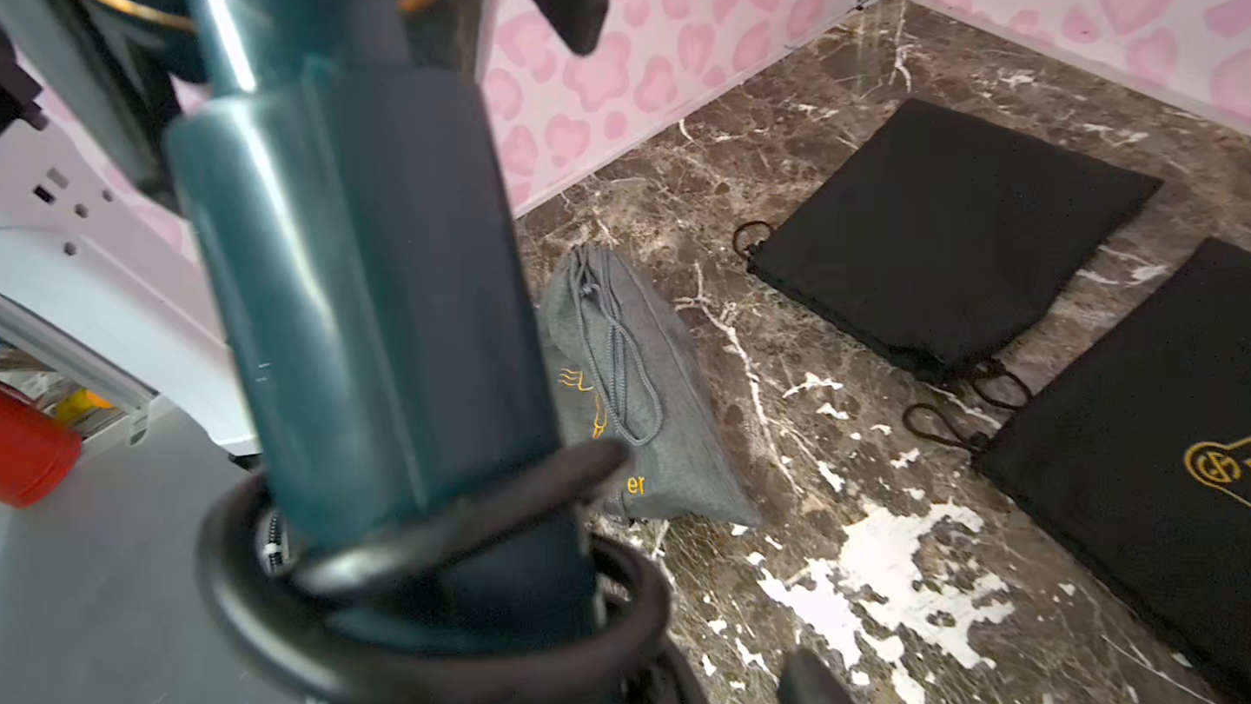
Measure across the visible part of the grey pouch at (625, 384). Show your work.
Physical span ≈ 20.1 cm
Opposite edges: (573, 249), (677, 517)
Apparent span = √((677 - 573)² + (517 - 249)²) = 287 px
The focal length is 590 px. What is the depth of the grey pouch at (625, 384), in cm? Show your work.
Distance from the camera = focal length · physical span / apparent span = 590 · 20.1 / 287 = 41.3 cm
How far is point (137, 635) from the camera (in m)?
0.504
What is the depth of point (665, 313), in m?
0.428
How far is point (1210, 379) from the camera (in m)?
0.368
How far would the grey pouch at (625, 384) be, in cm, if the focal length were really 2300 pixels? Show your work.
Distance from the camera = focal length · physical span / apparent span = 2300 · 20.1 / 287 = 161.1 cm
